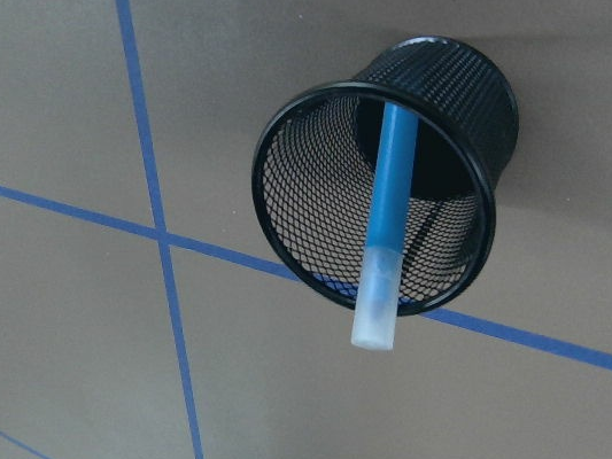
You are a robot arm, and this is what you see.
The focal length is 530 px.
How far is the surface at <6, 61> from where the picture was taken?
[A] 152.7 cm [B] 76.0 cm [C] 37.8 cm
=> C
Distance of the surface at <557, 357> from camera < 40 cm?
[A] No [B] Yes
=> B
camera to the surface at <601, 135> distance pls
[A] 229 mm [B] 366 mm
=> A
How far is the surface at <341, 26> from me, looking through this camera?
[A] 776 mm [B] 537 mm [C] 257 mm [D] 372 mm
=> C
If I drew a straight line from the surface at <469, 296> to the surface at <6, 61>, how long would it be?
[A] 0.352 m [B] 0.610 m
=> A
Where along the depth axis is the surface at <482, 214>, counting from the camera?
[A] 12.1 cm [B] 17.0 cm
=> B
